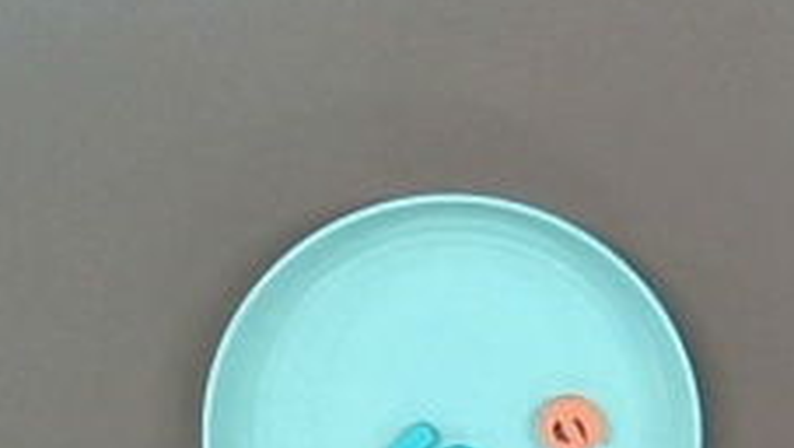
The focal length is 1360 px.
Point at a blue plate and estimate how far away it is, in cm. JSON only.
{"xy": [449, 316], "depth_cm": 54.8}
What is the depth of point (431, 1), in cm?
53.0
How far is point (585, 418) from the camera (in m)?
0.56
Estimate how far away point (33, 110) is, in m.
0.53
